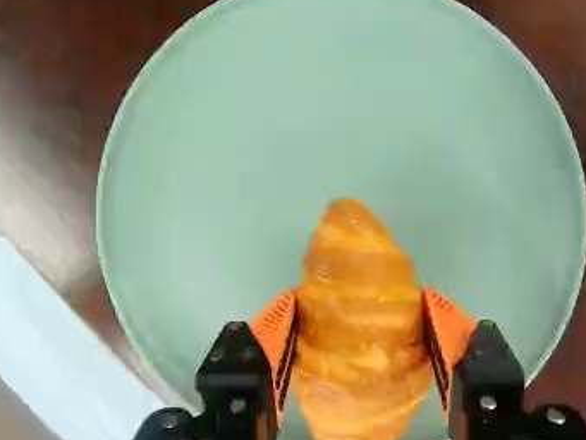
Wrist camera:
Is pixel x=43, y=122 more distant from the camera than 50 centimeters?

No

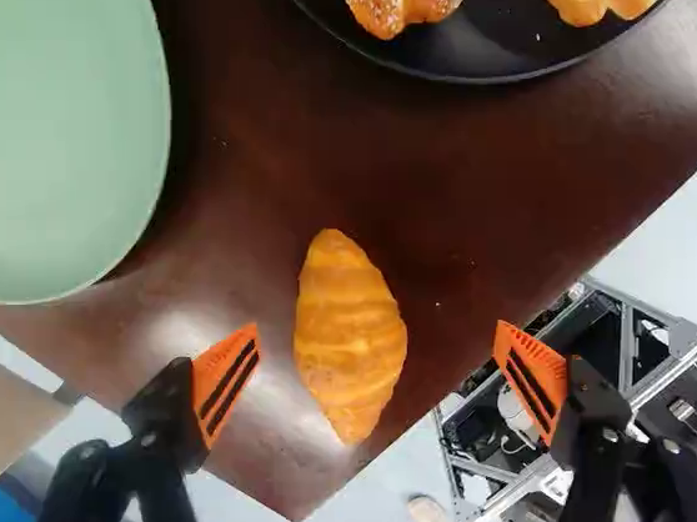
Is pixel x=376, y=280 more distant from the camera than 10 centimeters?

Yes

